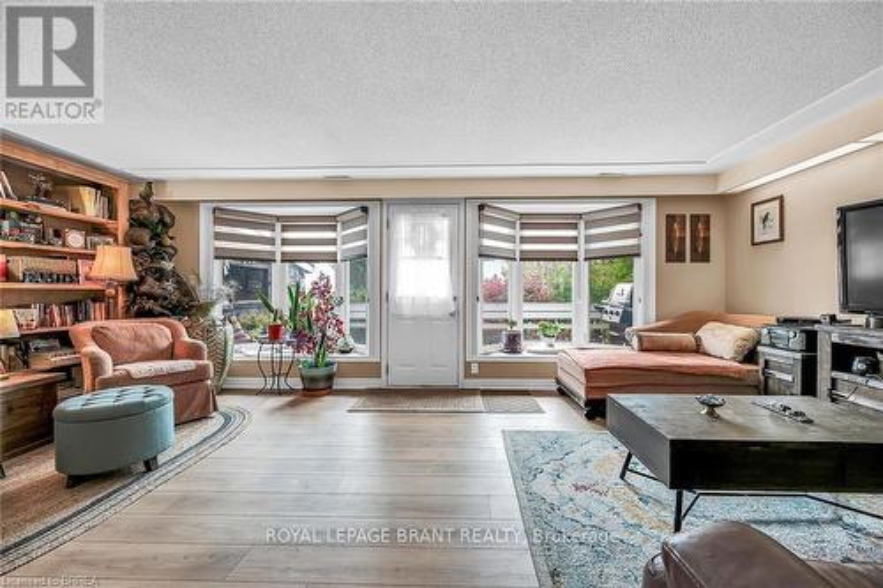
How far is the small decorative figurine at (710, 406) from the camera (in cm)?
219.6
